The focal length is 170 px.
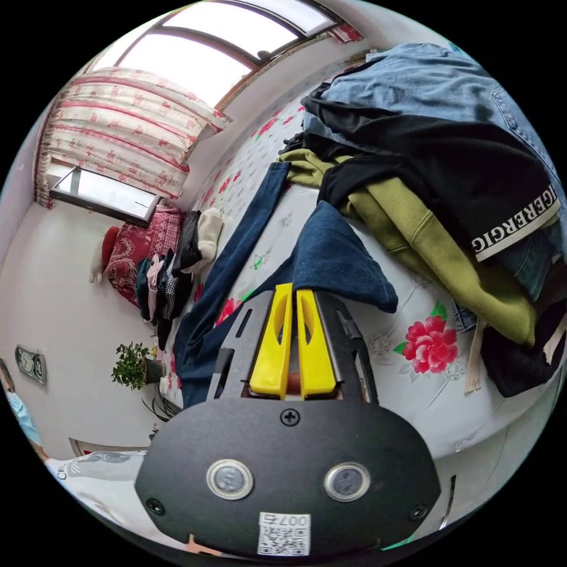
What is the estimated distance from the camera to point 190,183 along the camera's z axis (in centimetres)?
123.3

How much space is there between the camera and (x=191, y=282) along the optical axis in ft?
2.604

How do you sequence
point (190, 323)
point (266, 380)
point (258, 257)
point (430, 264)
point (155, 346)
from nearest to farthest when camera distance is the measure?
point (266, 380) → point (430, 264) → point (258, 257) → point (190, 323) → point (155, 346)

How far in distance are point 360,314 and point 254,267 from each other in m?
0.289

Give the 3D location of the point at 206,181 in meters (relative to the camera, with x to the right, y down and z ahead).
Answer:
(-0.733, -1.009, 1.266)

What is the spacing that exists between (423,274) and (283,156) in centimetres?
49.4

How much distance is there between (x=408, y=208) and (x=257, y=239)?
0.375 meters

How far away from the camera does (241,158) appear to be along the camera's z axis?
32.35 inches

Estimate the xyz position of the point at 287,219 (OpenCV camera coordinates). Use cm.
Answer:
(0.8, -16.9, 38.2)

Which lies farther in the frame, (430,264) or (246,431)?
(430,264)

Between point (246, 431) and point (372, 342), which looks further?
point (372, 342)

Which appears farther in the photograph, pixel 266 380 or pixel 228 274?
pixel 228 274

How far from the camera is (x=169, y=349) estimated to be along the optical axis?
0.902 metres

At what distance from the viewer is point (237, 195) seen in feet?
2.163

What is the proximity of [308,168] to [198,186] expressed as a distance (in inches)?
57.97

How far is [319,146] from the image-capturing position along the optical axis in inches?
11.60

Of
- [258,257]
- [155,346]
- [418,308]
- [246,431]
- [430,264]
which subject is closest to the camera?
[246,431]

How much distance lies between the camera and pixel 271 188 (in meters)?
0.433

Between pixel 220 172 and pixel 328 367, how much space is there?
1.473 m

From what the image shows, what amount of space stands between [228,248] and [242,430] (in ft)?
1.753

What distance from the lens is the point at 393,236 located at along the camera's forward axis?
7.34 inches

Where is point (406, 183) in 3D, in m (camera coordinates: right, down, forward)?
(0.148, -0.128, 0.145)

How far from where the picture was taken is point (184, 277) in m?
0.751
